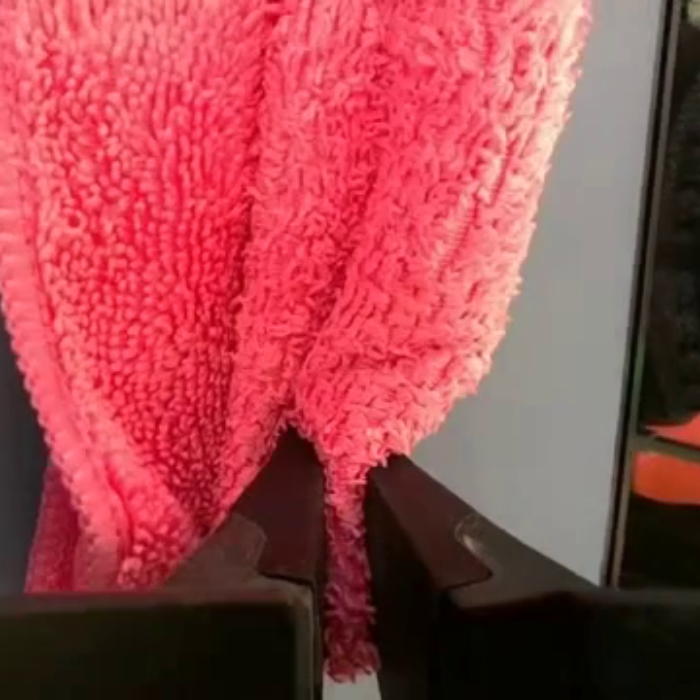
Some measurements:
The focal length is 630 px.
up or down, tool frame, gripper line to the pink towel at 265,162, how far
Options: 2.0 in down | 2.0 in up
Answer: 2.0 in up
Relative to where the hand is now, is the pink towel at 265,162 left or right?
Options: right | left
Answer: left
What's the approach-axis offset to the pink towel at 265,162 from the fingertips in inches?
Answer: 0.8 in
